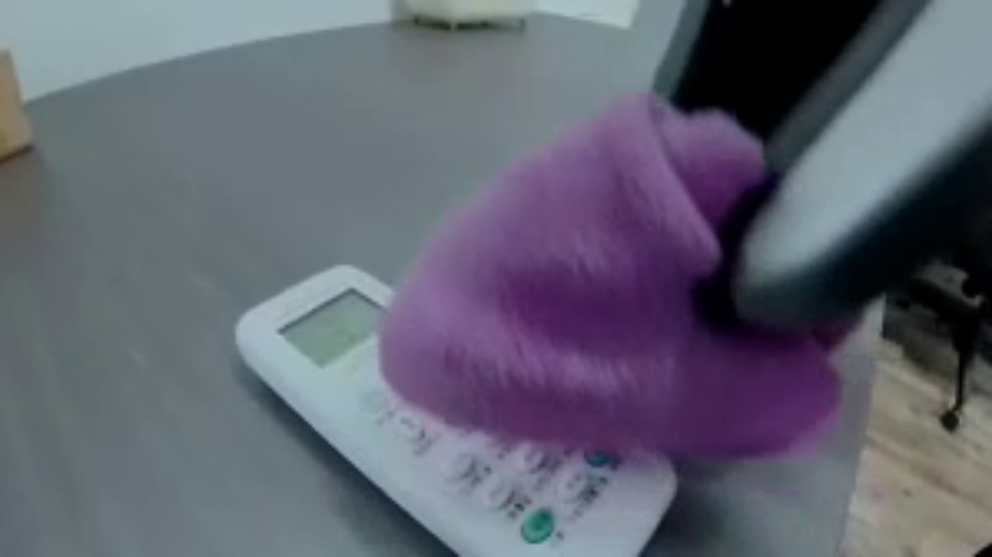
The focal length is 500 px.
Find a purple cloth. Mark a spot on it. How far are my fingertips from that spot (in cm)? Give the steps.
Where the fingertips would meet: at (540, 551), depth ≈ 11.0 cm
Purple cloth: at (545, 316), depth ≈ 6.8 cm
Forward = object depth - fingertip depth = 6.8 - 11.0 = -4.2 cm
Right of the fingertips ≈ -0.3 cm
Down from the fingertips ≈ -5.4 cm
Distance = sqrt(forward^2 + right^2 + down^2) = sqrt((-4.2)^2 + (-0.3)^2 + (-5.4)^2) = 6.8 cm
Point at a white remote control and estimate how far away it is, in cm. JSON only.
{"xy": [552, 522], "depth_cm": 10.2}
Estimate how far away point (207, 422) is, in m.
0.14
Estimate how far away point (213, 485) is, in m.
0.12
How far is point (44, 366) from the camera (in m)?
0.14
